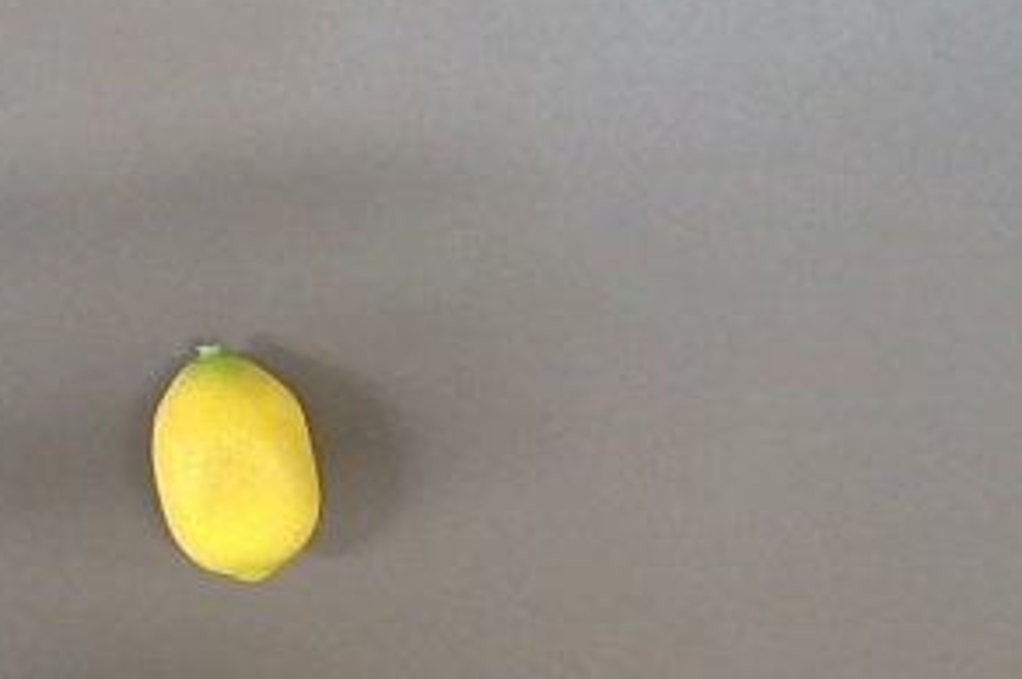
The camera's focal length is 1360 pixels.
Input: Not the length, the width: how wide is the lemon at 232,453? No need to be exact.
Output: About 6cm
Input: What's the depth to the lemon at 232,453? No need to be exact.
Output: About 50cm
Input: how long is the lemon at 232,453 actually, not in the image
No need to be exact.
Output: About 8cm
